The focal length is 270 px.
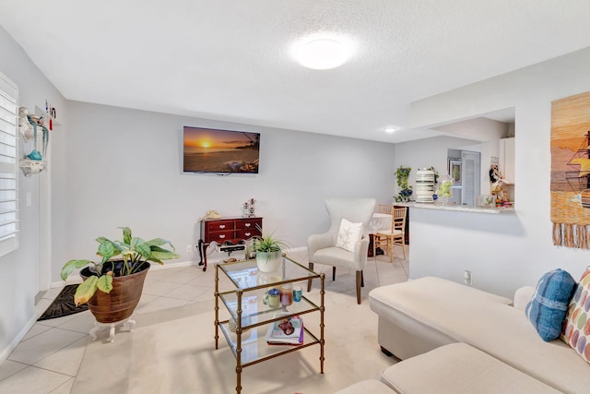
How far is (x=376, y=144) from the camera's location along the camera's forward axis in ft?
20.5

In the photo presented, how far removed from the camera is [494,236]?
8.47ft

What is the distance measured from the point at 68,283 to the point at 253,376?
9.95ft

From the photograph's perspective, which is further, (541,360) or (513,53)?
(513,53)

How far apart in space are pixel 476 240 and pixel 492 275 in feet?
1.14

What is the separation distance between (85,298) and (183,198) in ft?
7.81

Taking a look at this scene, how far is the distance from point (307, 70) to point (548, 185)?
2.22 meters

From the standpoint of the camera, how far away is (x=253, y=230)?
4.37 meters

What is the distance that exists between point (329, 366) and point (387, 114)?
331 centimetres

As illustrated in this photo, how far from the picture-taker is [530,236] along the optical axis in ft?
7.62

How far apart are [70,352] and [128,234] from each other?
0.92 meters

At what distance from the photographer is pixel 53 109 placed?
2.93m

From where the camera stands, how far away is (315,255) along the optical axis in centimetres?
332

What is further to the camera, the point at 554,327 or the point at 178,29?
the point at 178,29

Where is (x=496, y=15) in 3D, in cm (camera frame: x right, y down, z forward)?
(122, -110, 166)

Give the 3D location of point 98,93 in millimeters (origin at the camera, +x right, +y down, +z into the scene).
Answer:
(-2286, -1199, 3189)

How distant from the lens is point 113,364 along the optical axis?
6.29 feet

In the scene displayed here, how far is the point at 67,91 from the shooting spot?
3145 mm

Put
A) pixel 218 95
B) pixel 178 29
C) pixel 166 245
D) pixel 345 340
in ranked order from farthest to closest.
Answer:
pixel 166 245 → pixel 218 95 → pixel 345 340 → pixel 178 29

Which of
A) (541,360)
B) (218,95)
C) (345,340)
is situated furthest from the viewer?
(218,95)

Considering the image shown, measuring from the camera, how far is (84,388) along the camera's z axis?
1.68m

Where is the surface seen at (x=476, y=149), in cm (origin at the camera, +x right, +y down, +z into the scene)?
(375, -99, 568)

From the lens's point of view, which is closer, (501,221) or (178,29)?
(178,29)
